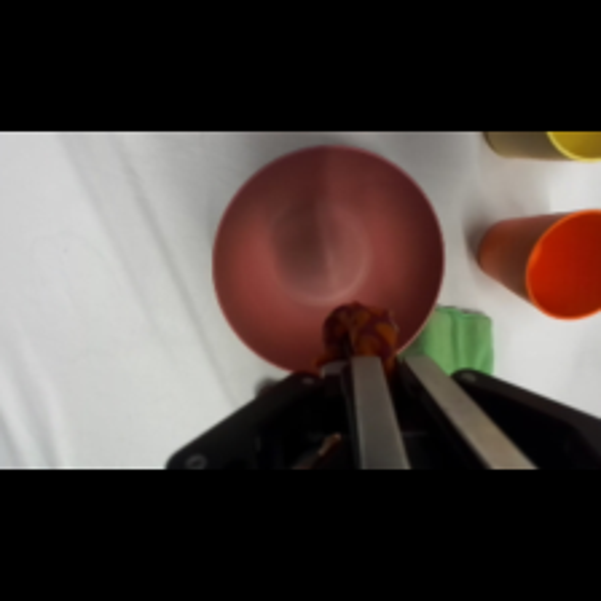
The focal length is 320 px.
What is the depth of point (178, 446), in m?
0.355
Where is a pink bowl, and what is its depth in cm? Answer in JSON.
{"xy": [315, 232], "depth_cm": 29.5}
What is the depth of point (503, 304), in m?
0.322
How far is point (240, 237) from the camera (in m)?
0.264
